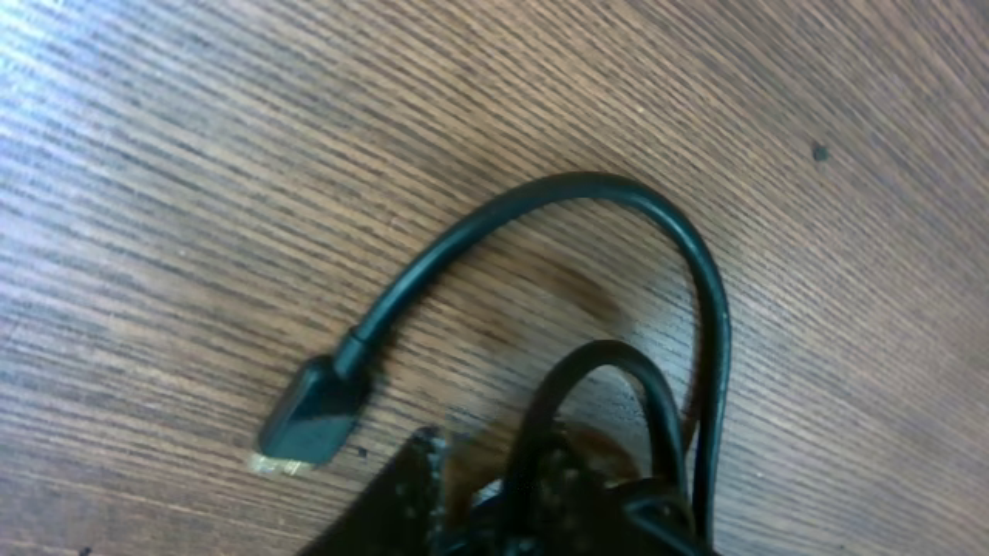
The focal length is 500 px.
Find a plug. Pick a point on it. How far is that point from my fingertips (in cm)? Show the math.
Where the fingertips would meet: pixel (490, 456), depth ≈ 9.5 cm
Plug: pixel (311, 422), depth ≈ 10.1 cm
Ahead = object depth − fingertip depth = 10.1 − 9.5 = 0.6 cm
Right of the fingertips ≈ -3.6 cm
Down from the fingertips ≈ -0.5 cm
Total distance = √(ahead² + right² + down²) = √(0.6² + (-3.6)² + (-0.5)²) = 3.7 cm
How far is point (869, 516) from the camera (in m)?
0.17
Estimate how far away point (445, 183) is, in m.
0.10
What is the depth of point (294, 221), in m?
0.10
